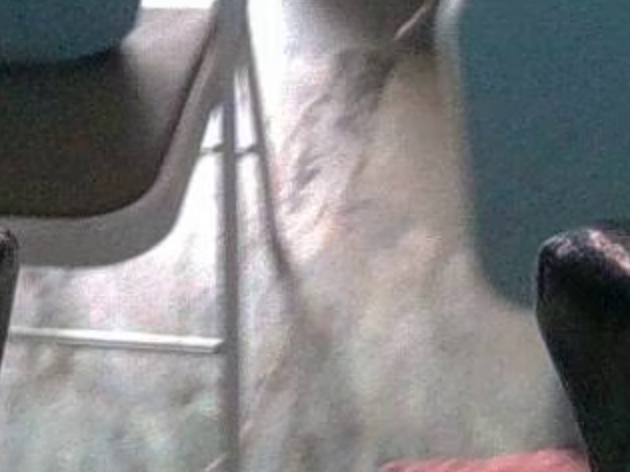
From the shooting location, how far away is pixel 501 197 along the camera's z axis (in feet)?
1.215

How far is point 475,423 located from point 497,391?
0.047m

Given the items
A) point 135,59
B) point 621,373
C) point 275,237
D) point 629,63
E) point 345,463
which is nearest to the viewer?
point 621,373

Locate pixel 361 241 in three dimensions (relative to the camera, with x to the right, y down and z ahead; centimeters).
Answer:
(5.7, 0.6, 105.0)

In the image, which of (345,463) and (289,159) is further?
(289,159)

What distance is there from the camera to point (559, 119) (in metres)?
0.352

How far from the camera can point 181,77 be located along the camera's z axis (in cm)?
66.3

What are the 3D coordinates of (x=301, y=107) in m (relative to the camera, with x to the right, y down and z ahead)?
(-0.023, -0.199, 1.258)

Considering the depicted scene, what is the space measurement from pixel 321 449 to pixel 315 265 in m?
0.253

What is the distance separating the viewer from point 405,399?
88.8 centimetres

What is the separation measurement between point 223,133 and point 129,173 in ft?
0.470

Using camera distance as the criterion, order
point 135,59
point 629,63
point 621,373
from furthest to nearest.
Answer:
1. point 135,59
2. point 629,63
3. point 621,373

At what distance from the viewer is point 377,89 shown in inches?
50.48

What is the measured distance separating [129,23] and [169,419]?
41.9 cm

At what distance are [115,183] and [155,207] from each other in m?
0.034

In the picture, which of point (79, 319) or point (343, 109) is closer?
point (79, 319)

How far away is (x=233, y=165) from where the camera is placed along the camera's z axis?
27.58 inches

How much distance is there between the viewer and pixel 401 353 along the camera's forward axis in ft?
3.046

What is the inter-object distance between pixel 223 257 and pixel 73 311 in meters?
0.341

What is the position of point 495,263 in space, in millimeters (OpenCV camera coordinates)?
(82, 12, 390)

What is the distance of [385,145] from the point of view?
118.6cm

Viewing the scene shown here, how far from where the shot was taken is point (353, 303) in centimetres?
98.0
